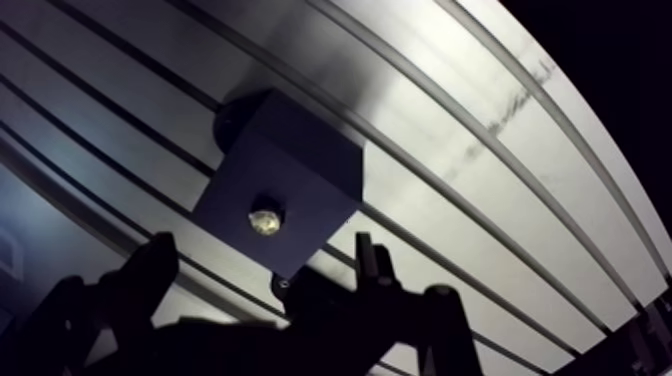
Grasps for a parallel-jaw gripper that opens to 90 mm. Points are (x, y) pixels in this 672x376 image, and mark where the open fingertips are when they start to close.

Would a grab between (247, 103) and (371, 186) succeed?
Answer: Yes

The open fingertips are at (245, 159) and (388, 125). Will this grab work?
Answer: No

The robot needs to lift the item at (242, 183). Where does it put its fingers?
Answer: [[239, 113], [367, 197]]

